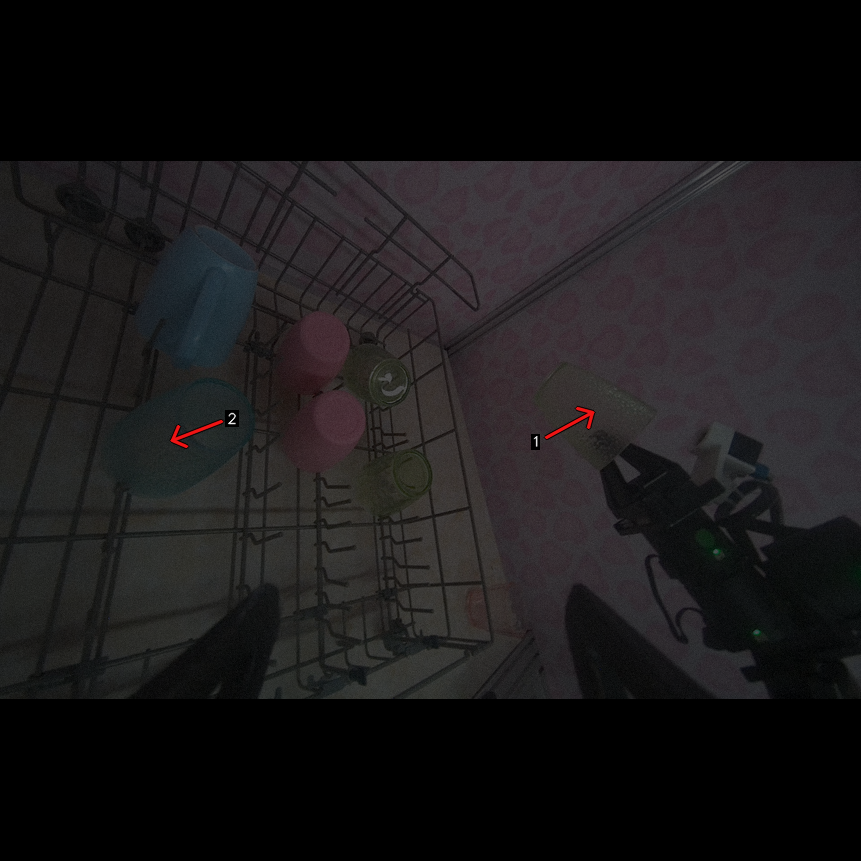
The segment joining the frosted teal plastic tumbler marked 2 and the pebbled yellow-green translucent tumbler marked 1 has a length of 14.6 inches.
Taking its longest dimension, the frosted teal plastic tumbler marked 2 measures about 5.0 inches.
